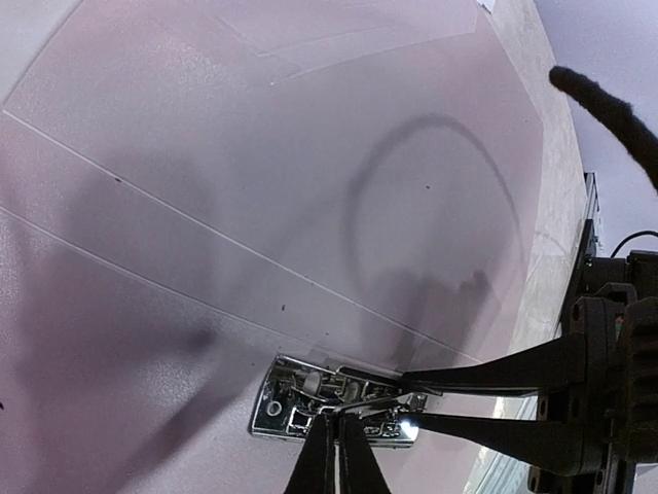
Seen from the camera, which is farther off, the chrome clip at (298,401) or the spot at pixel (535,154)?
spot at pixel (535,154)
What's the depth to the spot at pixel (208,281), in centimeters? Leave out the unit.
10.0
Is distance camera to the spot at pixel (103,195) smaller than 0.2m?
Yes.
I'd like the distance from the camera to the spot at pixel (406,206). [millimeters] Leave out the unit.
155
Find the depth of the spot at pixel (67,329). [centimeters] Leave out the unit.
7.4
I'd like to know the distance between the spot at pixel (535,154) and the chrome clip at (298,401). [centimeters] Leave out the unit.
28.1
